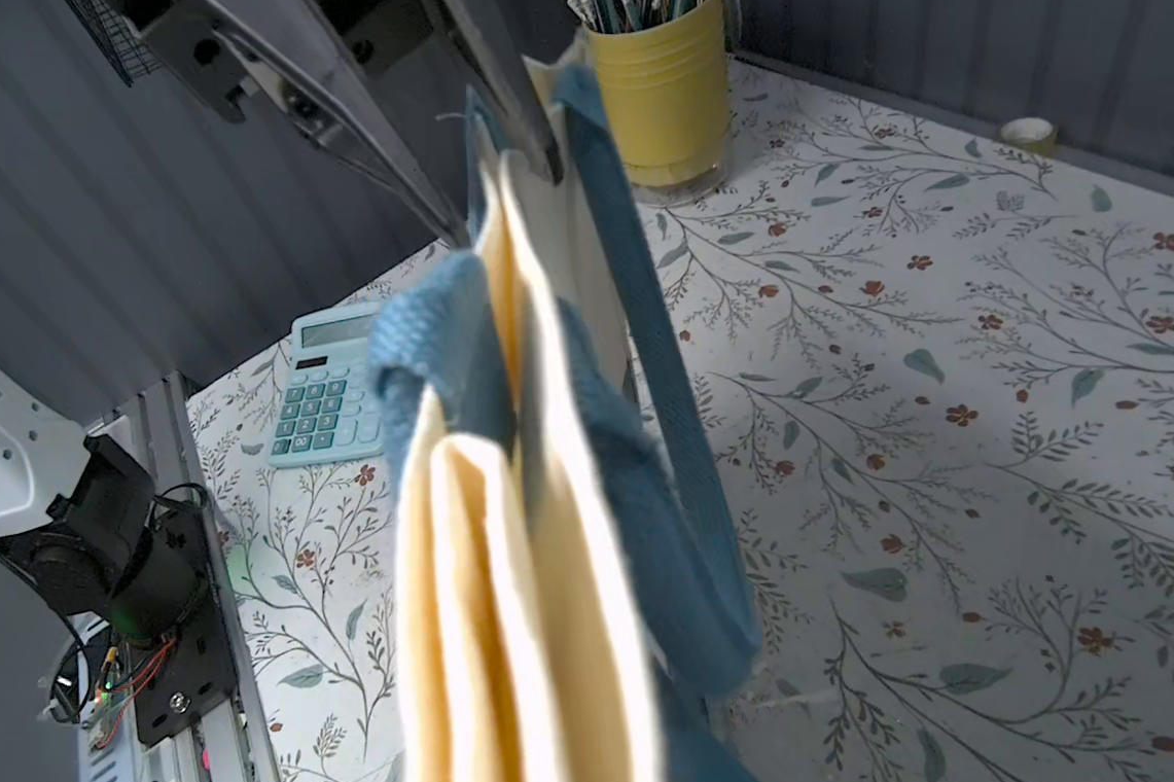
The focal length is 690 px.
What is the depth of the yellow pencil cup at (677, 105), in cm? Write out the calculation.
Real size ≈ 12.5 cm
Endpoints: (656, 27), (697, 177)
Size in the image = √((697 - 656)² + (177 - 27)²) = 156 px
Distance = focal length × real size / size in the image = 690 × 12.5 / 156 = 55.3 cm
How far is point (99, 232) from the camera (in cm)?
65.4
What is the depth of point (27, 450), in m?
0.388
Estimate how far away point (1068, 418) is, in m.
0.408
